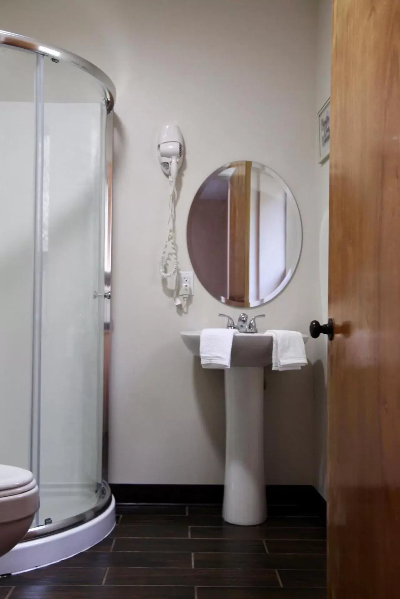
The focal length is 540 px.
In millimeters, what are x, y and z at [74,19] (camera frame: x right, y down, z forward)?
(-641, -1434, 2766)

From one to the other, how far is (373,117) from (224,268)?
176 cm

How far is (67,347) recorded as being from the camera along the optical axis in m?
2.28

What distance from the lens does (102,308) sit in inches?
101

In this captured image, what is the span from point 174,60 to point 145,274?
112 centimetres

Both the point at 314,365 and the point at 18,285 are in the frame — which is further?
the point at 314,365

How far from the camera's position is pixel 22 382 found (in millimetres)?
2227

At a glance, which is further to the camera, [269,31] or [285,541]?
[269,31]

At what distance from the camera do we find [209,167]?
2.78 meters

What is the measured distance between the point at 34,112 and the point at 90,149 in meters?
0.32

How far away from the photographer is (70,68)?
89.1 inches

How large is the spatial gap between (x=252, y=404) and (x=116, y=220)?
1151 mm

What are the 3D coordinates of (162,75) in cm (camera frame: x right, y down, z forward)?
(-19, -115, 278)

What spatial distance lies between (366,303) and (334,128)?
0.53 meters

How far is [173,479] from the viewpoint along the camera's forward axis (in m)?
2.70

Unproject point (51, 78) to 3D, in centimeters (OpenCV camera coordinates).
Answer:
(-61, -90, 221)

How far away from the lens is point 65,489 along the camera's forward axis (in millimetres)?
2227

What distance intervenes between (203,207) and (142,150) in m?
0.43

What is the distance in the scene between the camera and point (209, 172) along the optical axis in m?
2.78

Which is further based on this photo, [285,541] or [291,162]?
[291,162]

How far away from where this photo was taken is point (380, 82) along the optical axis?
3.24 ft
